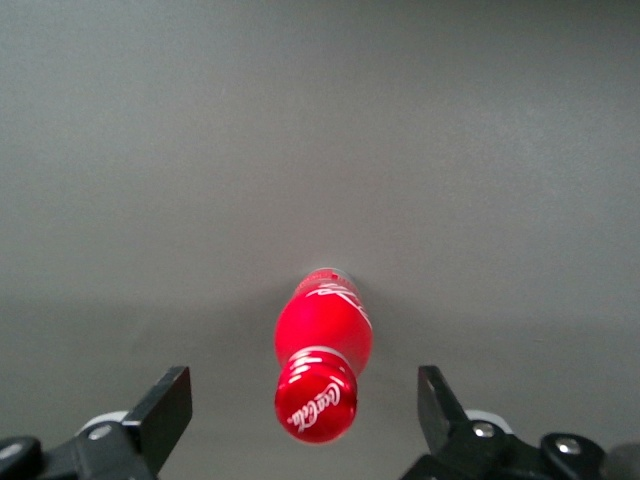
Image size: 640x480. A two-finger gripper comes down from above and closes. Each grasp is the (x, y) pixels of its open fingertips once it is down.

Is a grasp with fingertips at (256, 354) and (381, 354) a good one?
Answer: Yes

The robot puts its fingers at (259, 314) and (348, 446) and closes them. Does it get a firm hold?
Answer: Yes

